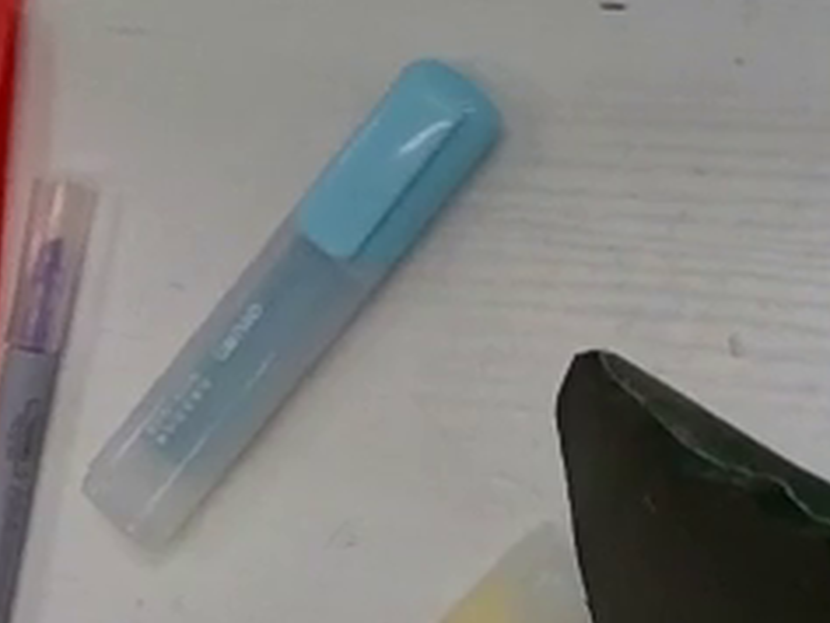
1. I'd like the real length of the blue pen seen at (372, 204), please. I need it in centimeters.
Around 12.2 centimeters long.
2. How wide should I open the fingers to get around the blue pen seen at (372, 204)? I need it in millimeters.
24 millimeters, roughly.
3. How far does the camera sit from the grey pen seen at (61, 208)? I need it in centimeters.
I'd estimate 31.9 centimeters.
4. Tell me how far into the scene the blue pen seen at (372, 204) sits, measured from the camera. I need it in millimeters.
It's 278 millimeters away.
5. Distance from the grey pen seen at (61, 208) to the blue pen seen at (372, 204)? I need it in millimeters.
Best guess: 80 millimeters.
